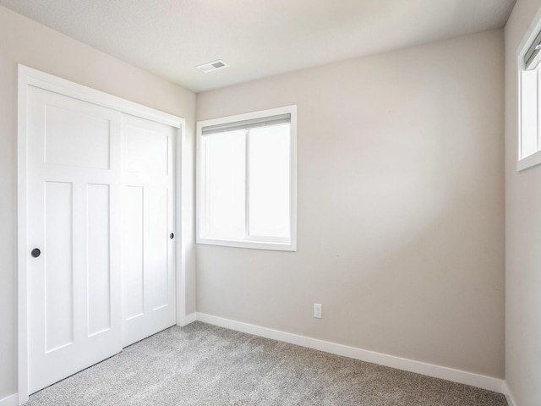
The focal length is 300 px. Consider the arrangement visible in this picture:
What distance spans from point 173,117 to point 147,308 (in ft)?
6.40

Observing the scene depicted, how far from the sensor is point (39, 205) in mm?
2162

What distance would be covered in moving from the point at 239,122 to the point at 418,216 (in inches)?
76.4

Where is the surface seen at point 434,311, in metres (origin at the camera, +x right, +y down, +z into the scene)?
(1.25, 0.83, 2.33)

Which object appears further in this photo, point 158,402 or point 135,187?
point 135,187

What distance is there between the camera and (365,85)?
8.44 ft

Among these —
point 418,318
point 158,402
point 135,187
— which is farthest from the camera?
point 135,187

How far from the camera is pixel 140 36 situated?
2.28m

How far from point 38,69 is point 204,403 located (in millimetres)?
2549

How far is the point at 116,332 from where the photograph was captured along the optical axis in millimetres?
2676

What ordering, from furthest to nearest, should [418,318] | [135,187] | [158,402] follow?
1. [135,187]
2. [418,318]
3. [158,402]

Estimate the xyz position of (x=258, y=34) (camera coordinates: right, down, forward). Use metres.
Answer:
(-0.09, -1.25, 2.25)

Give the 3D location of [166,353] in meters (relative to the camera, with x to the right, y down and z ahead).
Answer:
(-0.92, 1.32, 2.68)

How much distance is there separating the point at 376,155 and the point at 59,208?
2525 mm

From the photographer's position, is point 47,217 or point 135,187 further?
point 135,187

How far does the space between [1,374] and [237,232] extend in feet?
6.86

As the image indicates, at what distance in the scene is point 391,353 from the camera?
2479 millimetres

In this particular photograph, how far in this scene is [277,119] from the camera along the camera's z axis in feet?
9.76

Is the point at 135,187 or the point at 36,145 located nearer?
the point at 36,145

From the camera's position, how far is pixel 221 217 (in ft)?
11.3

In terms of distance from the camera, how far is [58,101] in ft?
7.47

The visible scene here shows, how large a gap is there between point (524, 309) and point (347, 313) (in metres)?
1.26

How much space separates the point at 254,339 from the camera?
9.78ft
